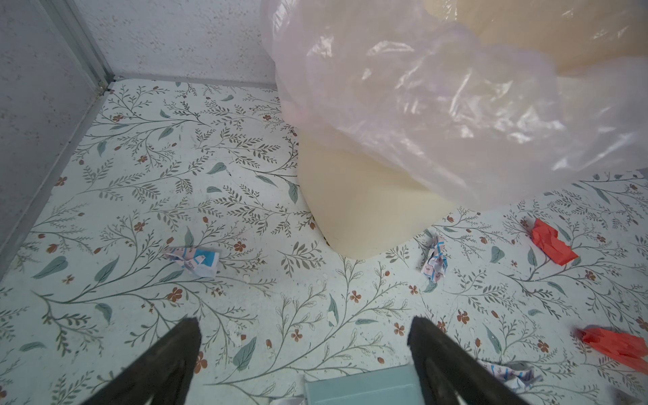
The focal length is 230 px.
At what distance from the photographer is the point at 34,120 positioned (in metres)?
0.359

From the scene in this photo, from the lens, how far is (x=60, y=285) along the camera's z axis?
10.53 inches

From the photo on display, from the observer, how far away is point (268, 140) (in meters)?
0.418

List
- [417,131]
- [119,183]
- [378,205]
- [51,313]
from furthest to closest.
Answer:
[119,183] > [51,313] > [378,205] > [417,131]

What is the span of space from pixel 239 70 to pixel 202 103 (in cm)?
12.0

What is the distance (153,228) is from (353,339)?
0.295m

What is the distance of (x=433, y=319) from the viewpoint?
0.970ft

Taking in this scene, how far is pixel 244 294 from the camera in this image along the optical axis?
286mm

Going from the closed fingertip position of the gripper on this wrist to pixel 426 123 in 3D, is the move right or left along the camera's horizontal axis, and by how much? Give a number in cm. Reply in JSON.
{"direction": "right", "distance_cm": 4.8}

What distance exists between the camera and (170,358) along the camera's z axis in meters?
0.074

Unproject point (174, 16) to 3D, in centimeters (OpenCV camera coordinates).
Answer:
(-23.7, -31.7, 41.7)

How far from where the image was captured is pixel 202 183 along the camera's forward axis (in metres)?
0.358

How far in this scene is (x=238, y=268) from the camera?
0.300m

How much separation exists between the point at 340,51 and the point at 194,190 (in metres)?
0.314

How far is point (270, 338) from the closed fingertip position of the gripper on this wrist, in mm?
201

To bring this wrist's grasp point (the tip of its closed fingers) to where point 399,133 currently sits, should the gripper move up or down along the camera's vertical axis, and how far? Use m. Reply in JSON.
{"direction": "up", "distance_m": 0.077}

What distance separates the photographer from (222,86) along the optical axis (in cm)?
47.5

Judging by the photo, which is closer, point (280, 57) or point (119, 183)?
point (280, 57)

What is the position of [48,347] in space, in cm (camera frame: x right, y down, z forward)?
(-26.9, 14.4, 23.8)

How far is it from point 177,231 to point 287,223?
0.151m

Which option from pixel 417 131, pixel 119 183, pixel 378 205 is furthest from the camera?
pixel 119 183

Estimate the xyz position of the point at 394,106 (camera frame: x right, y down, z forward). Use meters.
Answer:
(0.036, -0.035, 0.090)

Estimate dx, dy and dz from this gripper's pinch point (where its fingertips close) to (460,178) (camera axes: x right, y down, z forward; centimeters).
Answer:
(6.6, -6.0, 0.0)

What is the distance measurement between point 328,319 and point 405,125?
0.829 feet

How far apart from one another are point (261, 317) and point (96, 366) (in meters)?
0.171

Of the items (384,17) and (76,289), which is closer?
(384,17)
